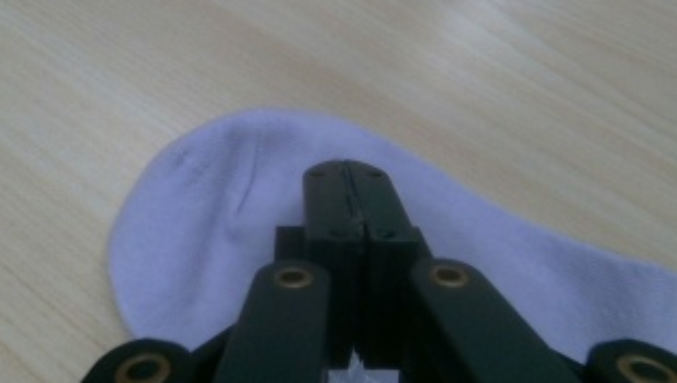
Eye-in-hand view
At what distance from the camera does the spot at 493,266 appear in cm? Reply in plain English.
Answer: Roughly 11.7 cm.
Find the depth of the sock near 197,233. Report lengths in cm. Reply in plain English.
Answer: About 11.6 cm from the camera.
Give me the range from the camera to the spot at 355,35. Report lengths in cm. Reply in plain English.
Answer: Its depth is about 16.5 cm.
